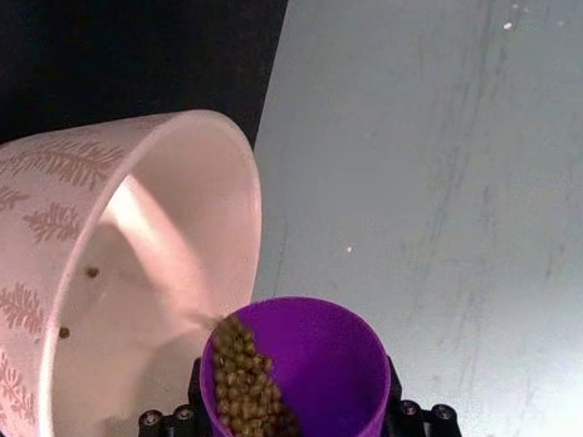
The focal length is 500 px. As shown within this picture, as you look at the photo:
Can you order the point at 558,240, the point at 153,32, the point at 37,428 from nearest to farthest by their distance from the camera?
1. the point at 37,428
2. the point at 153,32
3. the point at 558,240

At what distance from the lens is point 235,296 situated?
0.765 ft

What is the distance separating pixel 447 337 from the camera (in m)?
0.625

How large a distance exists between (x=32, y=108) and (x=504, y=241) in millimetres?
565

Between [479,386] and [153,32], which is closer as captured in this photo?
[153,32]

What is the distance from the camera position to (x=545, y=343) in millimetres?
597

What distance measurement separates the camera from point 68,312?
0.694 feet

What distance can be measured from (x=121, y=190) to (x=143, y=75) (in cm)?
6.7

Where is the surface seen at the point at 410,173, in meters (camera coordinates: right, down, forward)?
(0.153, -0.058, 0.651)

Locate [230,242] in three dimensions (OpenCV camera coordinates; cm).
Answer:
(-2.8, 1.1, 22.9)

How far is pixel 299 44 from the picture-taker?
2.313ft

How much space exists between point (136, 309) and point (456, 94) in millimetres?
542

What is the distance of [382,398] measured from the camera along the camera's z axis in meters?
0.138

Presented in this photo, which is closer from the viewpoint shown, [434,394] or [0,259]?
[0,259]

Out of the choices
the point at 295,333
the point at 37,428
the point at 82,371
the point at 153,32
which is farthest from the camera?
the point at 153,32

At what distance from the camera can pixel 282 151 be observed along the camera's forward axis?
699 mm

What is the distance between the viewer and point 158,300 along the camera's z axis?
23.2 centimetres

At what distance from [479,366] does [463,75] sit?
0.361 m

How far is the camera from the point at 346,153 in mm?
674

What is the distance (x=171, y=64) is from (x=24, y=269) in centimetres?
17.8

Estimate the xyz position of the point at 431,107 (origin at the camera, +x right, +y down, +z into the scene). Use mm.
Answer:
(182, -145, 650)

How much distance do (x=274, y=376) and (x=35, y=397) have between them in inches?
2.94

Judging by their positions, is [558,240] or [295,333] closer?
[295,333]
